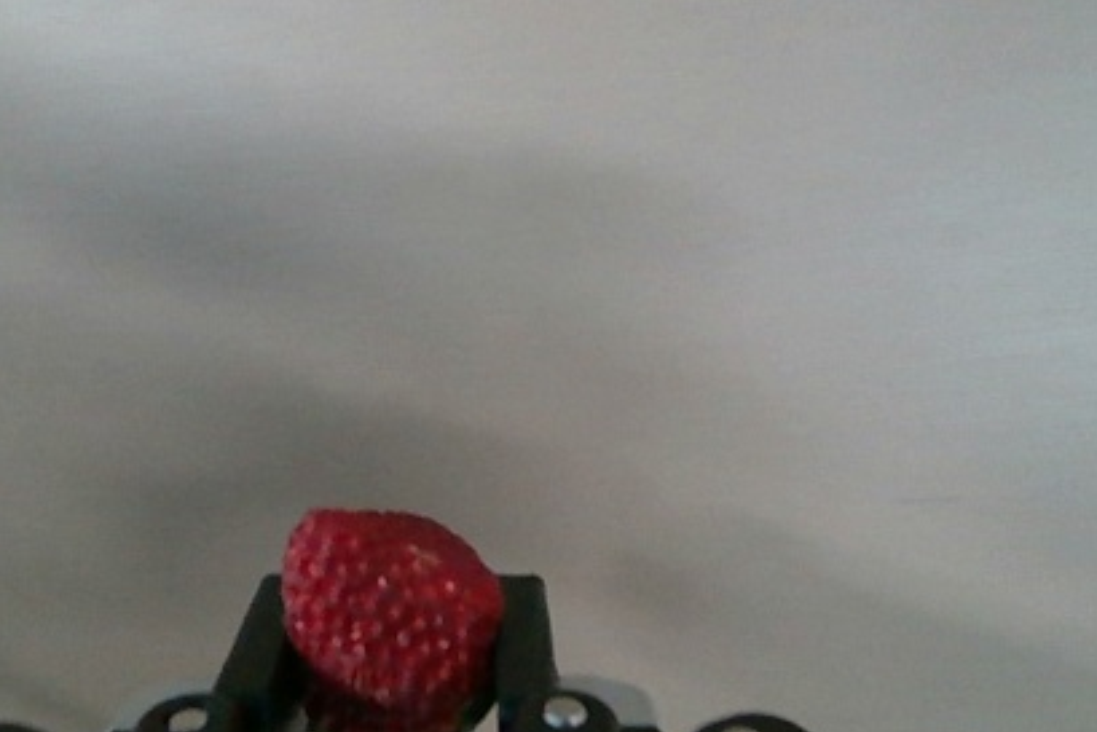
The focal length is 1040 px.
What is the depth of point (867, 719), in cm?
22.4
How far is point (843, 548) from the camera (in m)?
0.225
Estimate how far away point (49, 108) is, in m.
0.267
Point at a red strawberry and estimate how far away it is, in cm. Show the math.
Position in the image: (395, 610)
Opposite edges: (291, 638), (494, 638)
Size in the image = 494 − 291 = 203 px
True size ≈ 2.7 cm
Depth = focal length × true size ÷ size in the image = 1040 × 2.7 ÷ 203 = 13.8 cm
